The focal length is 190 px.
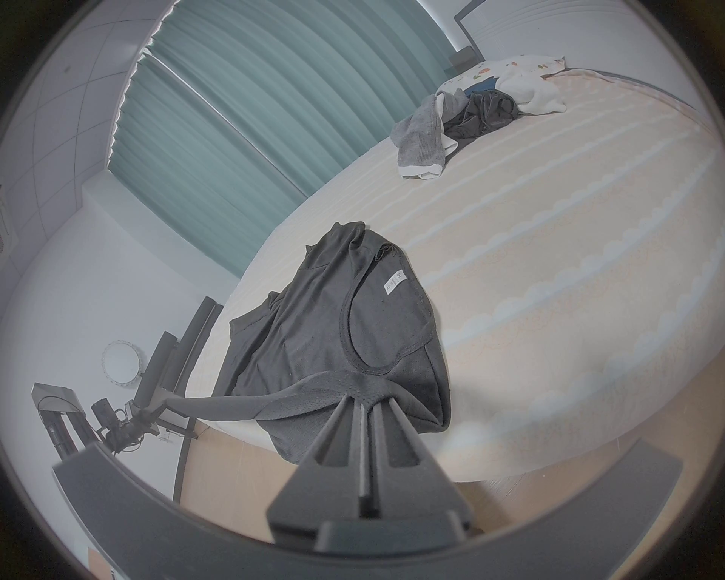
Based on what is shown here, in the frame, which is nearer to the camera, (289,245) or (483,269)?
(483,269)

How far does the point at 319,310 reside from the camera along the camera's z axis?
0.311m

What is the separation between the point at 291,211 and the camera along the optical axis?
1.763 m

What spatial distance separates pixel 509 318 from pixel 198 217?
105.41 inches

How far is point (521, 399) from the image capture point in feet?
0.317

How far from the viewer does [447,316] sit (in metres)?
0.171

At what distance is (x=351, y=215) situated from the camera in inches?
19.44

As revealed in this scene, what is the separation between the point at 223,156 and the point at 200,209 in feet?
2.322

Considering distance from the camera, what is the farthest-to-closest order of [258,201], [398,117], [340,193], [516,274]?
[258,201], [398,117], [340,193], [516,274]

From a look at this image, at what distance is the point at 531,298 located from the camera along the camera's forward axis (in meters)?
0.127

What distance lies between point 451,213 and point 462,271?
0.366 feet

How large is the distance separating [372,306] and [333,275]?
0.130 meters

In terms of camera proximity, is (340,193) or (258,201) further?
(258,201)

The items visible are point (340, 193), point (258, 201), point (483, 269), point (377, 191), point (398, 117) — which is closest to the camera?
point (483, 269)

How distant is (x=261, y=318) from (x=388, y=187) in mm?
462

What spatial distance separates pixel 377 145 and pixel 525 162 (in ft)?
3.586

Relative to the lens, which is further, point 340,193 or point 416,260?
point 340,193

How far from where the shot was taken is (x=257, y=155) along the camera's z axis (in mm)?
1341

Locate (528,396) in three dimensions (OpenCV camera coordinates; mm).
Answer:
(109, 70, 95)

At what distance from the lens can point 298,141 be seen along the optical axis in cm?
128.3

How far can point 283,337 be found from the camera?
32.3 cm

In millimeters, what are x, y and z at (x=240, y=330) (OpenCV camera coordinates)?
(-367, 122, 522)

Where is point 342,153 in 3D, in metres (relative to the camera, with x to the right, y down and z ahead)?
(-0.164, -1.084, 1.362)
